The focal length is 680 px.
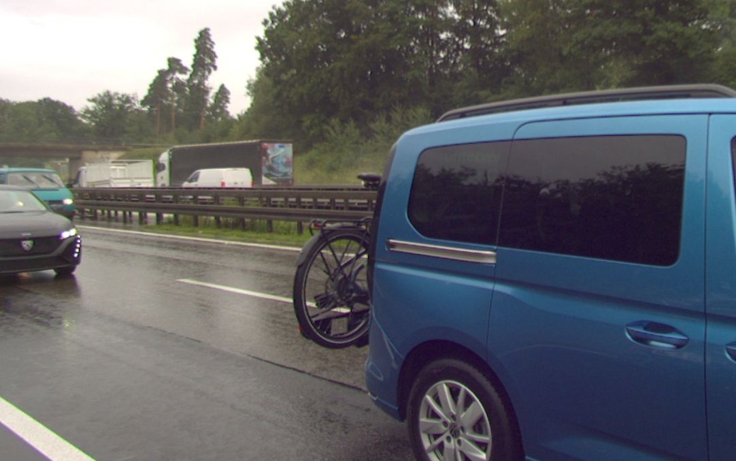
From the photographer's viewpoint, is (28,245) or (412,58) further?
(412,58)

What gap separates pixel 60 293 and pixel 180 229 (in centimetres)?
1216

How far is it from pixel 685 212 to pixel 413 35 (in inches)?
2478

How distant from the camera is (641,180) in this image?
2.45 meters

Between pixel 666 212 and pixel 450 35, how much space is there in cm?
6660

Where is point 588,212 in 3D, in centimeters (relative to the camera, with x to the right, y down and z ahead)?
(90, -7, 268)

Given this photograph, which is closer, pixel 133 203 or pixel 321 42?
pixel 133 203

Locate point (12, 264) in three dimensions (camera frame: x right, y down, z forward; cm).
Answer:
(-511, 45, 1067)

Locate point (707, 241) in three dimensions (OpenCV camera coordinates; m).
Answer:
(1.27, 0.05, 2.43)

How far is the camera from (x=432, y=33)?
61404 mm

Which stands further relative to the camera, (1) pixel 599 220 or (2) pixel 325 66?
(2) pixel 325 66

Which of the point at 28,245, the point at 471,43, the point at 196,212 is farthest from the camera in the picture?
the point at 471,43

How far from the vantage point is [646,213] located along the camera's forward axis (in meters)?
2.41

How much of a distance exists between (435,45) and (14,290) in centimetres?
6042

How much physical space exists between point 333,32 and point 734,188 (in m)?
68.6

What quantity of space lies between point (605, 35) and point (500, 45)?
24.1 meters

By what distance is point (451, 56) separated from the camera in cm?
6688

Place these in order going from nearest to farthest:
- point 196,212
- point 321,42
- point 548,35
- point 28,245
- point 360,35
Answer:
point 28,245, point 196,212, point 548,35, point 321,42, point 360,35

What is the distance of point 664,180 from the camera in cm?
240

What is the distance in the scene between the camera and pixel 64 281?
10.8 m

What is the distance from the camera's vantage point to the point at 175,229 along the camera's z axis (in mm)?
21556

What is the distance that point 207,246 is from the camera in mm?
16558

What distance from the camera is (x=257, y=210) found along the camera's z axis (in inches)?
773
